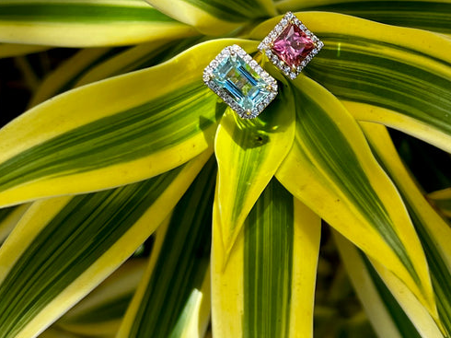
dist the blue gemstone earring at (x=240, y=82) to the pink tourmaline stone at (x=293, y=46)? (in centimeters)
My estimate is 1.3 cm.
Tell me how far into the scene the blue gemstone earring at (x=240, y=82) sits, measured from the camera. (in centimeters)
Somewhere near 19.8 cm.
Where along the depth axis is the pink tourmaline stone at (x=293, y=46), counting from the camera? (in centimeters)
20.0 cm.
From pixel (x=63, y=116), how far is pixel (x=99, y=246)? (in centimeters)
Somewhere around 3.5 cm.
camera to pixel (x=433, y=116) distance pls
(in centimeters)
Its depth is about 19.6 cm.
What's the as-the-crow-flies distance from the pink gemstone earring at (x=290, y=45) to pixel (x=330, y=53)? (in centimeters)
That's roughly 1.2 cm.
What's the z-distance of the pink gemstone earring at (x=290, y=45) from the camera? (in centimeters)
Its depth is about 20.0 cm.
